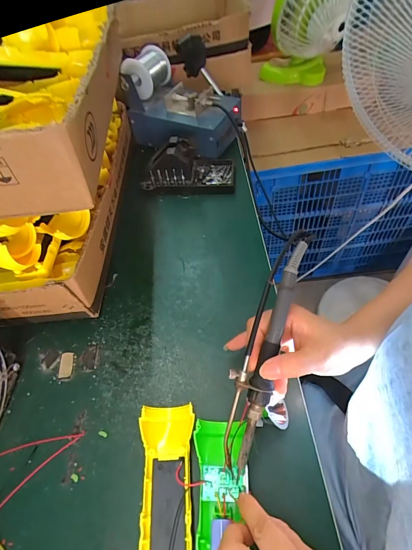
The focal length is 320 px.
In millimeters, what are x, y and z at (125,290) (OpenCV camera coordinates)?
(-109, 21, 429)

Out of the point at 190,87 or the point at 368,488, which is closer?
the point at 368,488

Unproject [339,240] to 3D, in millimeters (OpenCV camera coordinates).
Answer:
(462, -119, 1092)

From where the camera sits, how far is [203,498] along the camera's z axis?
267 millimetres

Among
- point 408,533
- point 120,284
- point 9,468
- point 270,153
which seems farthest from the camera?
point 270,153

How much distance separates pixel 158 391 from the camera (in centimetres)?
34.7

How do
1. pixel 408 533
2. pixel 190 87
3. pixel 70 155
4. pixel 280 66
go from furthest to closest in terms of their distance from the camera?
1. pixel 280 66
2. pixel 190 87
3. pixel 70 155
4. pixel 408 533

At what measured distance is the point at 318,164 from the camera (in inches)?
33.61

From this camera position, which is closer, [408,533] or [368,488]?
[408,533]

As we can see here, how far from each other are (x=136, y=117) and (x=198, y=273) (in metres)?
0.340

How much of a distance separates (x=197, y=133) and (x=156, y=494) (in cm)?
49.6

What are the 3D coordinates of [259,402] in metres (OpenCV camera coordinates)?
(0.045, 0.106, 0.264)

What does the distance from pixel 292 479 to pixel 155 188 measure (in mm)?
446

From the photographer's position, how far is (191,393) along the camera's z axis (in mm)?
343

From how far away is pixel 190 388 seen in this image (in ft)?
1.137

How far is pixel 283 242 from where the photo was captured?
43.21 inches

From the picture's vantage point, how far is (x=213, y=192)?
52.9 cm

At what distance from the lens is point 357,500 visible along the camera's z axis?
27.8 cm

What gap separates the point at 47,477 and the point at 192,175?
451mm

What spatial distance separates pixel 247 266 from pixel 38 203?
0.910 feet

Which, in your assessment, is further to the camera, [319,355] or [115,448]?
[115,448]

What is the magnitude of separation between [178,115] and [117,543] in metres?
0.580

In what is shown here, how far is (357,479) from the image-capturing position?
0.894ft
